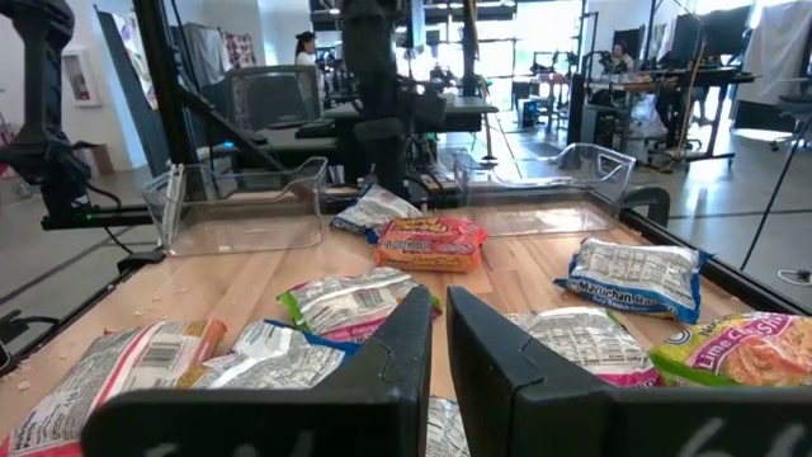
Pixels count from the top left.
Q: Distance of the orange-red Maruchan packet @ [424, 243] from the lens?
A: 52.7 centimeters.
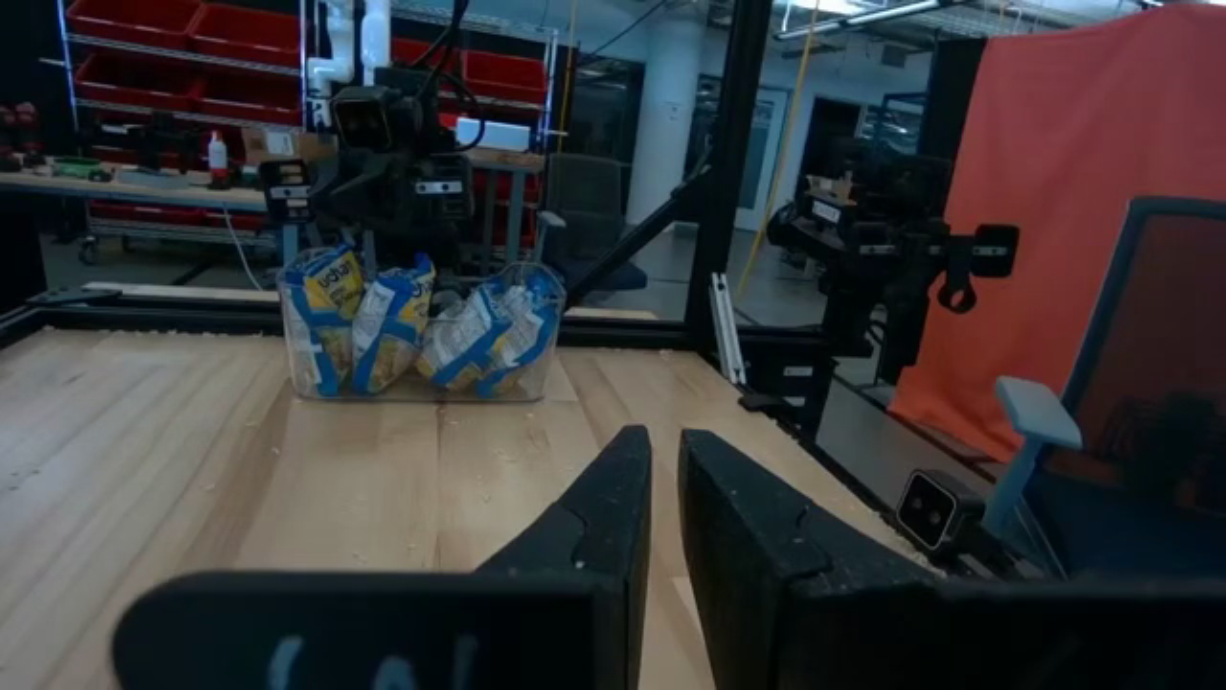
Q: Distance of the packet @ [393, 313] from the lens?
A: 53.1 centimeters.
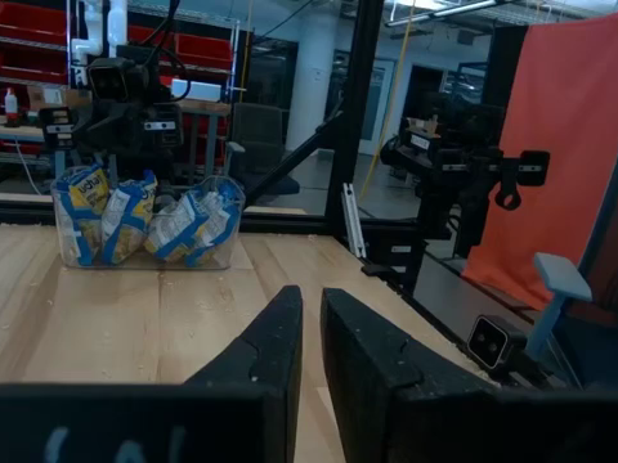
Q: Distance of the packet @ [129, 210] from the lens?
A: 53.3 centimeters.
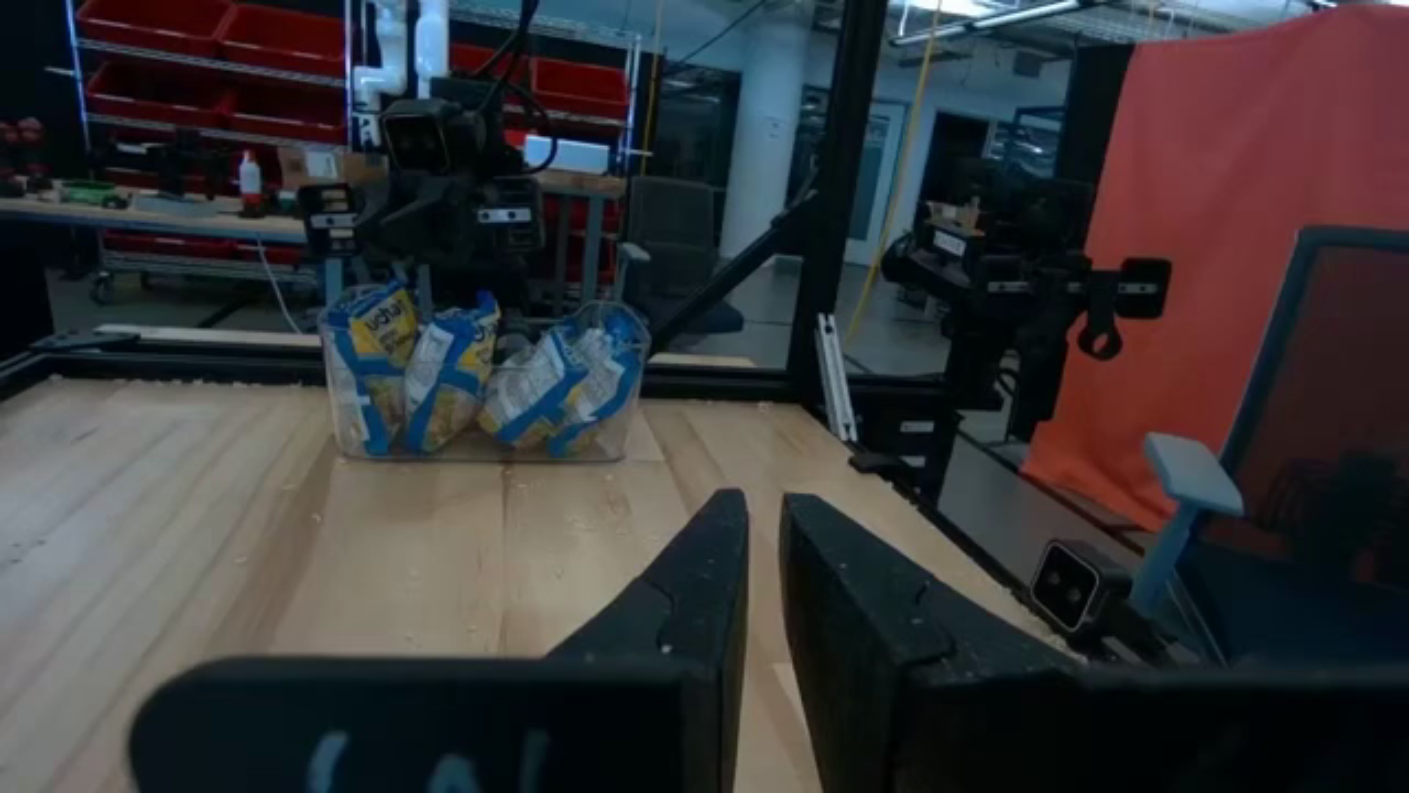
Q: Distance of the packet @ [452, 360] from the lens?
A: 53.2 centimeters.
